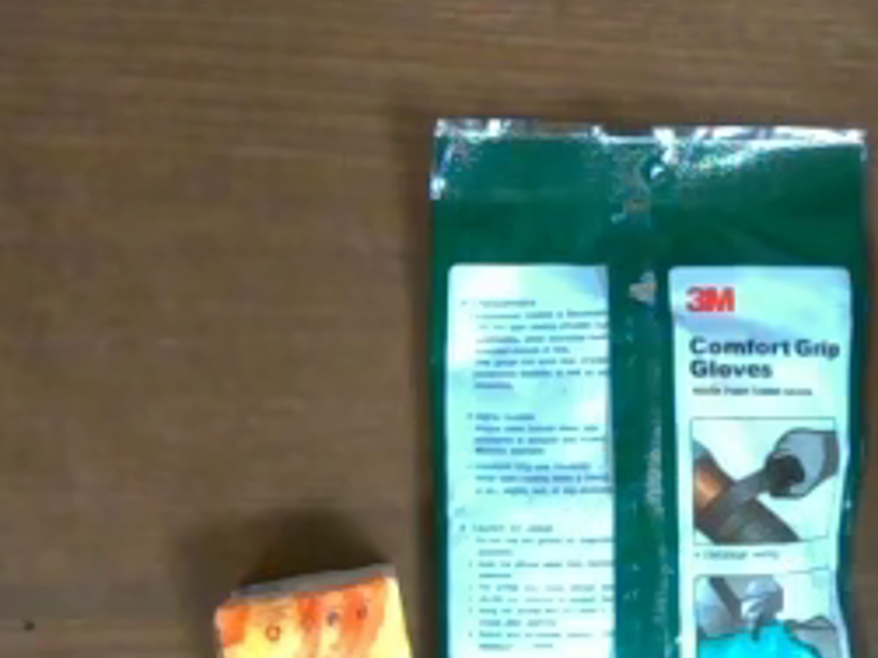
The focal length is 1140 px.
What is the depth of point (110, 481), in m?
0.351
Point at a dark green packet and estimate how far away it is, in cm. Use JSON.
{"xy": [648, 250], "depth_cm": 36.6}
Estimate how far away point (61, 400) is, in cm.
35.1
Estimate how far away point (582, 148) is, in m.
0.371
